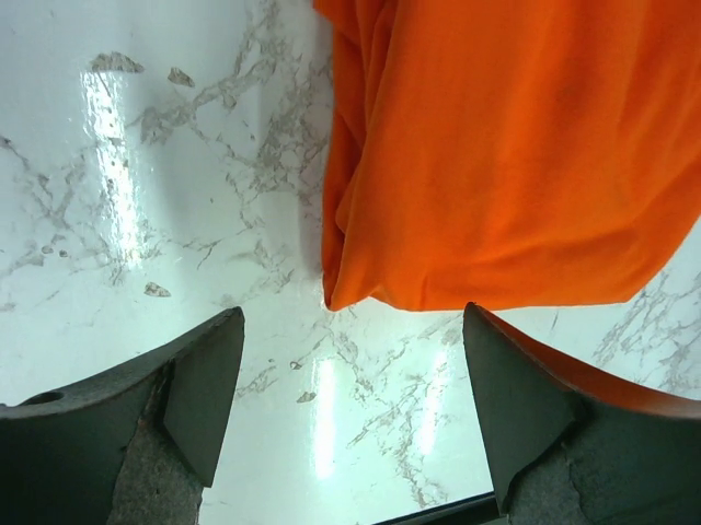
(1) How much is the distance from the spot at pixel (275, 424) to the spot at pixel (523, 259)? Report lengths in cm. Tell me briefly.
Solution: Roughly 16.4 cm.
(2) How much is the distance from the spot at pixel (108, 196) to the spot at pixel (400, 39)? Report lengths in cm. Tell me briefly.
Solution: Roughly 12.4 cm.
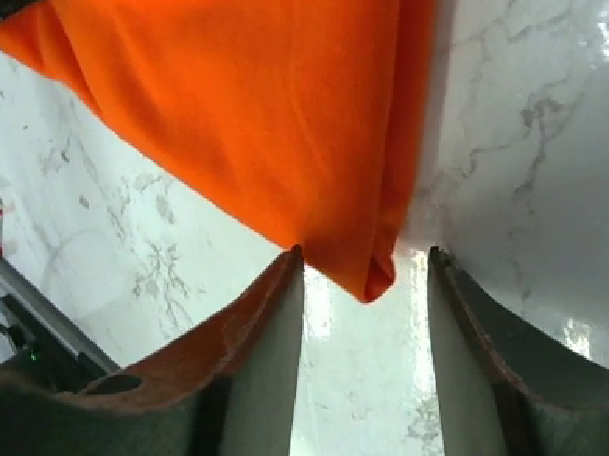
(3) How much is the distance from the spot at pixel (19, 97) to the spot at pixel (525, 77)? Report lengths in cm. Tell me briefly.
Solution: Roughly 30.1 cm.
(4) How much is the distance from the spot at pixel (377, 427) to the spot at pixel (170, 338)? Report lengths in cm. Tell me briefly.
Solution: Roughly 14.9 cm.
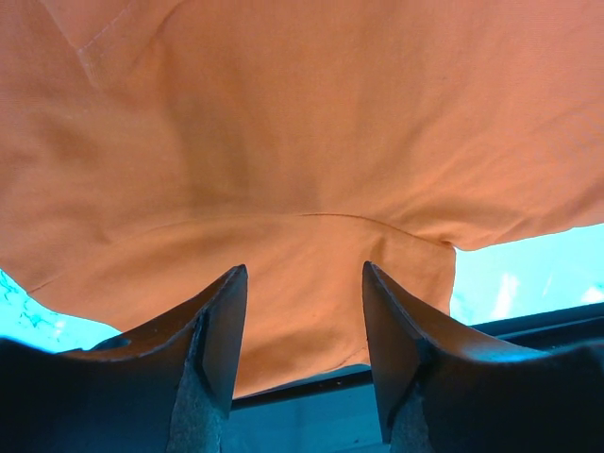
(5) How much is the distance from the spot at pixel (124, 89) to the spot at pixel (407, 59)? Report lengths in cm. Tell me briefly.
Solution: Roughly 11.6 cm.
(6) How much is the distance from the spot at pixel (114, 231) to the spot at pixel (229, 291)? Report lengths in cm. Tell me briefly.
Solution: Roughly 8.4 cm.
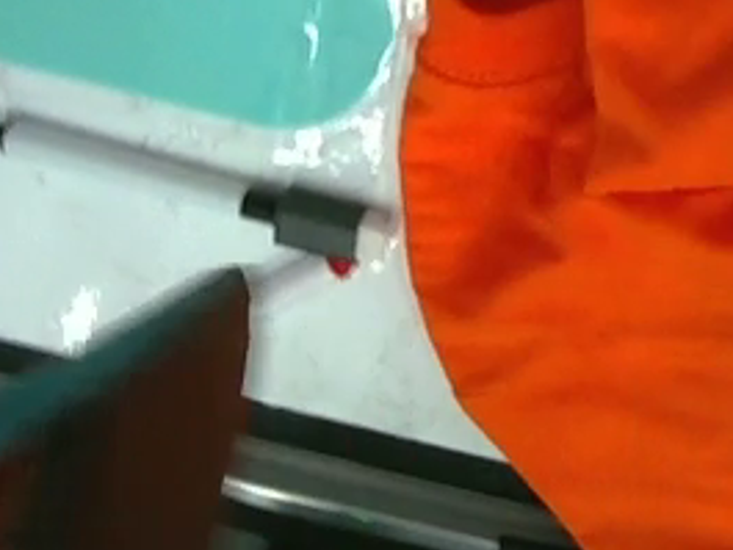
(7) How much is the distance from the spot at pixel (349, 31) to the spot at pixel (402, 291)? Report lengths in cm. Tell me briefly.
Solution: Roughly 8.2 cm.
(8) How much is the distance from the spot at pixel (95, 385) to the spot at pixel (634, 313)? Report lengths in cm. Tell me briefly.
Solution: Roughly 21.3 cm.
